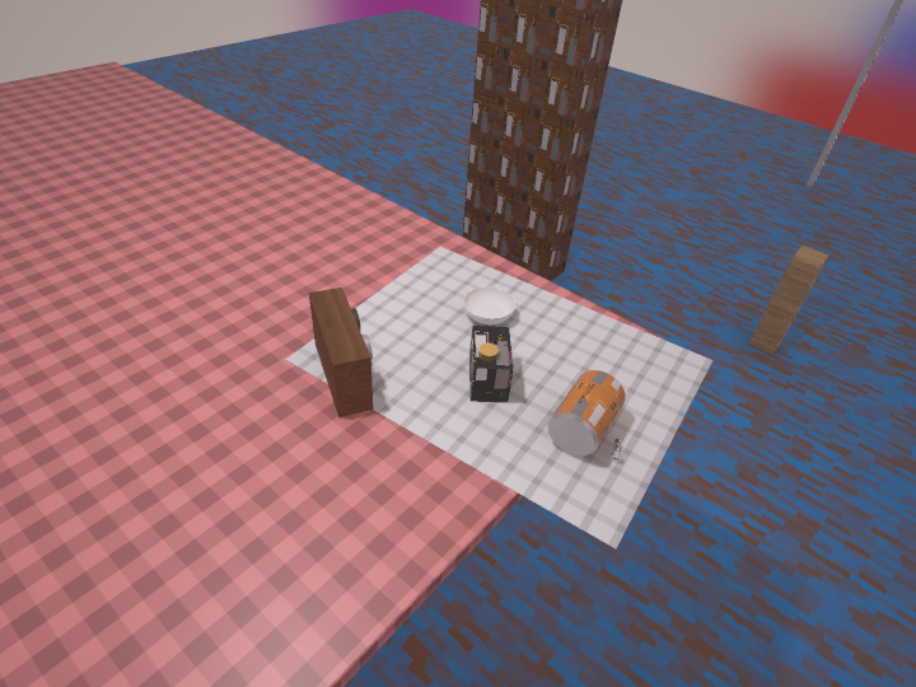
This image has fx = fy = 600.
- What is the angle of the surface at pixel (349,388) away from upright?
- 0 degrees
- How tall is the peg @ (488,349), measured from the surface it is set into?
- 1.1 centimeters
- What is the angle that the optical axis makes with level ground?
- 41 degrees
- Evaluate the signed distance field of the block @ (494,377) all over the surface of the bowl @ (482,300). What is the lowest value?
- 6.6 centimeters
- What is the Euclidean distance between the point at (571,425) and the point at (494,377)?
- 13.4 centimeters
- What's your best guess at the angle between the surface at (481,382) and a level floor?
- 90 degrees
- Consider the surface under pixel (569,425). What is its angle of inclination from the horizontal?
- 89 degrees
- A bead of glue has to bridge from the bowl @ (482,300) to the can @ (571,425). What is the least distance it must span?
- 18.1 centimeters
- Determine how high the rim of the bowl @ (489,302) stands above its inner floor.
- 2.6 centimeters
